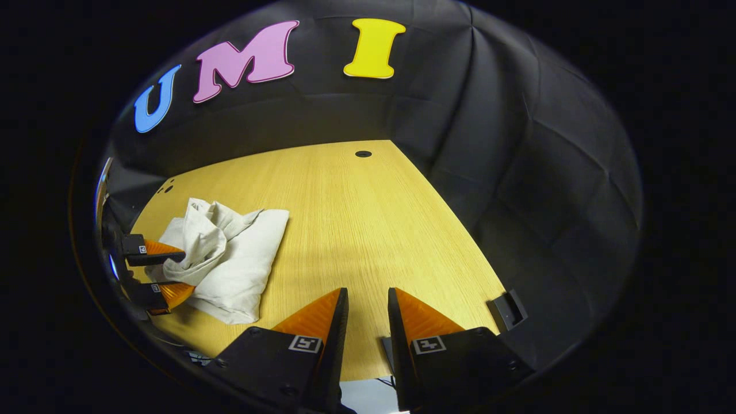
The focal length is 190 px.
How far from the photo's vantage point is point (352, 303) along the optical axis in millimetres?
229

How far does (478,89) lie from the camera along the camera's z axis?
37.1 cm

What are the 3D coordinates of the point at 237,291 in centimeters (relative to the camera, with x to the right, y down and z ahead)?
(-18.9, 12.9, 19.0)

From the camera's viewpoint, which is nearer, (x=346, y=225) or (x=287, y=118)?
(x=346, y=225)

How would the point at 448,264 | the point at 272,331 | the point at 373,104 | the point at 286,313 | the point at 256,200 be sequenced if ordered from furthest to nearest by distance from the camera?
the point at 373,104 → the point at 256,200 → the point at 448,264 → the point at 286,313 → the point at 272,331

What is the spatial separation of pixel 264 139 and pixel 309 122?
18.4 cm

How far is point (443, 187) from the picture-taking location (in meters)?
0.671

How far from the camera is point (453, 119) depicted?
512 millimetres

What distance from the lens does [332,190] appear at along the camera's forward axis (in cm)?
43.5

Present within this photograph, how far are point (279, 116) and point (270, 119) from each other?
3.4 centimetres

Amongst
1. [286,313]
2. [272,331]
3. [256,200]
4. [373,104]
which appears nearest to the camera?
[272,331]

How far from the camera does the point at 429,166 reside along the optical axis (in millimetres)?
697

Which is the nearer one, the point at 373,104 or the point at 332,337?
the point at 332,337

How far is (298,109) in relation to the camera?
1.622ft

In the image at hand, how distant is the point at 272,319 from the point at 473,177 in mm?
696

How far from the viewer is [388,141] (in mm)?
718

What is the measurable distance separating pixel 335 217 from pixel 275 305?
218 mm

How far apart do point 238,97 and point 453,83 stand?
70.7cm

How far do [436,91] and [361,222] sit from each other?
575mm

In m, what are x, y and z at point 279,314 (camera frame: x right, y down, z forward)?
(-0.127, 0.165, 0.199)

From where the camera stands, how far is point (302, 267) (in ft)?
0.881

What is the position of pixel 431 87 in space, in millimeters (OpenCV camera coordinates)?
(219, -497, 479)
